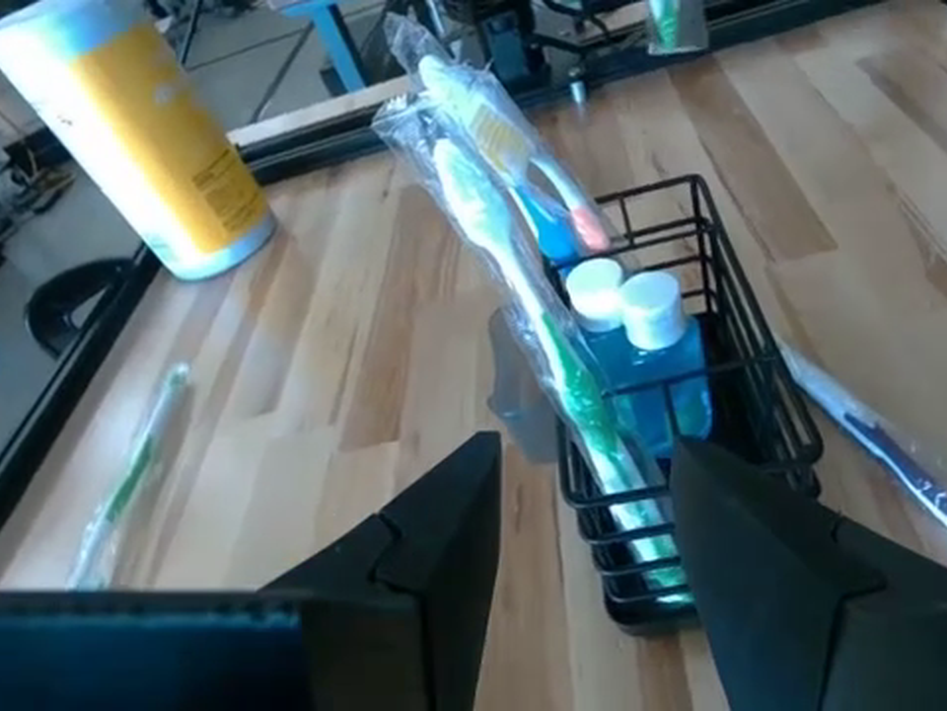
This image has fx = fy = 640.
- Which direction, right or left, would you tug the white cap at column 655, row 322 to get it nearer the middle of the image?
= left
- After a horizontal flip of this frame, like a selfie preview, where would the white cap at column 655, row 322 appear: left or right?
= left
